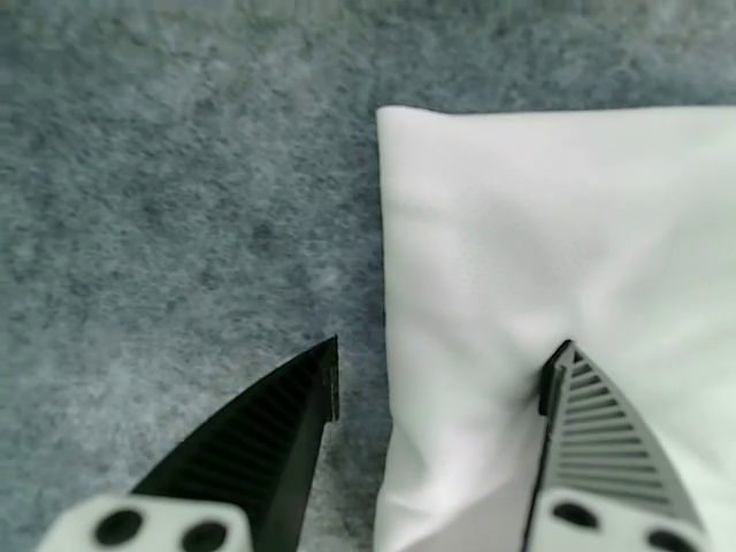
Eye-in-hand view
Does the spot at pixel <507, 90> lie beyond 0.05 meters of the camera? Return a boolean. True
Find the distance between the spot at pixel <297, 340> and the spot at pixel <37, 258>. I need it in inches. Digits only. 2.6
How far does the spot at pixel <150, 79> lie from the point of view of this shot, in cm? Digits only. 11.4
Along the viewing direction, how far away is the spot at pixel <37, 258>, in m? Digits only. 0.127
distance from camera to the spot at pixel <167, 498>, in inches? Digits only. 3.1
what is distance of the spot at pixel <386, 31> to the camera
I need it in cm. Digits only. 11.1
